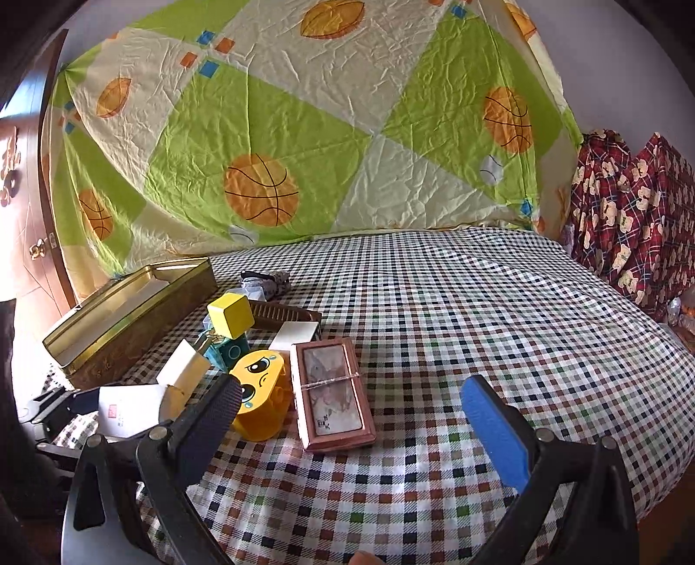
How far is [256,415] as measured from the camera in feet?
0.470

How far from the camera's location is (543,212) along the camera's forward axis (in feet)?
1.576

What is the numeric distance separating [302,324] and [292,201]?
0.357m

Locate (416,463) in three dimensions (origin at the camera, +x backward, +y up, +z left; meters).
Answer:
(-0.128, -0.093, -0.037)

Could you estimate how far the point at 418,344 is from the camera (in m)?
0.229

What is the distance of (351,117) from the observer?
422 millimetres

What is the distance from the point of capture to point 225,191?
1.553 ft

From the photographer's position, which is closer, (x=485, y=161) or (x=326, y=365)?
(x=326, y=365)

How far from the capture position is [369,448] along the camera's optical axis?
0.472 ft

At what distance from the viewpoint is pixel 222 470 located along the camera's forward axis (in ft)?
0.424

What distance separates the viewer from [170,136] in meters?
0.395

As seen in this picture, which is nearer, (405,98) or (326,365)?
(326,365)

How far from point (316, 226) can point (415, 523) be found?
20.24 inches

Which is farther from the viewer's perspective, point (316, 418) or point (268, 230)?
point (268, 230)

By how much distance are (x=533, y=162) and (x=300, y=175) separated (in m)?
0.510

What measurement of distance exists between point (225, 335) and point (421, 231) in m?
0.441

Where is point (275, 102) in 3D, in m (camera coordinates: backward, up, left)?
(-0.396, 0.378, 0.145)
